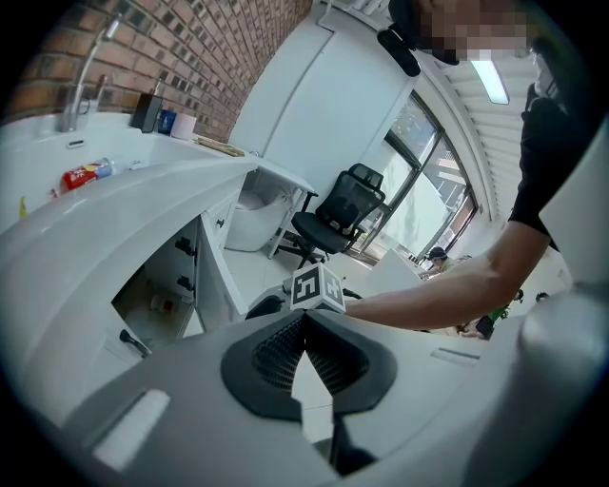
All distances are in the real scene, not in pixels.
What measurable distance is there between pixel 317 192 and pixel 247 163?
1207 mm

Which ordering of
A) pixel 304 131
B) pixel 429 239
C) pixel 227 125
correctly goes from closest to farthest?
pixel 227 125, pixel 304 131, pixel 429 239

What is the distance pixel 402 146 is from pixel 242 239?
2295 mm

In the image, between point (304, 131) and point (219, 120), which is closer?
point (219, 120)

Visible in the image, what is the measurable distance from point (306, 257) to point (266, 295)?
1.164m

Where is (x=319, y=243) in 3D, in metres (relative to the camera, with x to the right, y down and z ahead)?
(0.109, 0.008, 1.082)

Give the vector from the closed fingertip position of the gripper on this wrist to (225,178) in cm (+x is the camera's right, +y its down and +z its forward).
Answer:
(-17.6, -19.0, 16.0)

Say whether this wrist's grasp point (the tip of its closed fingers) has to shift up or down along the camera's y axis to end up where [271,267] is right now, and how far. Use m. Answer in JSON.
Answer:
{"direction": "down", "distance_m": 0.181}

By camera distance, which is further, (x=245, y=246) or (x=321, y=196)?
(x=321, y=196)

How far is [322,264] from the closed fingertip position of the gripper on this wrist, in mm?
121

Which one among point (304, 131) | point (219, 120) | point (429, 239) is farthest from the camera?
point (429, 239)

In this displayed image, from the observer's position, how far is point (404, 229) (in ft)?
7.965

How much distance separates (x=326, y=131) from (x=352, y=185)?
59.2cm

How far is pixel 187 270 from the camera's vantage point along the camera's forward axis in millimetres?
396

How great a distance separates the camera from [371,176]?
1267 millimetres

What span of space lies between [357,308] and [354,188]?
1363 mm

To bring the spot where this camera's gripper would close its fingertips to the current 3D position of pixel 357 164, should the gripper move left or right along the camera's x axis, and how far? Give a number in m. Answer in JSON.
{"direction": "right", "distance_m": 0.516}

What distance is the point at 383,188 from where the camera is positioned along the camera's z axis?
1.940 metres

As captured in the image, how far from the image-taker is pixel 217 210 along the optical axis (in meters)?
0.411

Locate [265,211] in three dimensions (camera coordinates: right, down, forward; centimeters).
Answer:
(-30.0, -22.9, 104.7)

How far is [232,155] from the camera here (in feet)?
1.537

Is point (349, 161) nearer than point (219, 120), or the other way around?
point (219, 120)

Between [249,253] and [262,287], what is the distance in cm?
36.9

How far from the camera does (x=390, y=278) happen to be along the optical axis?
5.824 ft

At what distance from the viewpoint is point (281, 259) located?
4.714 feet

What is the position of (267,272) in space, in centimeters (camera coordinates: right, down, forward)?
(-32.0, 26.5, 120.6)

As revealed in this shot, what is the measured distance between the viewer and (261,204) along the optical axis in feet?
3.605
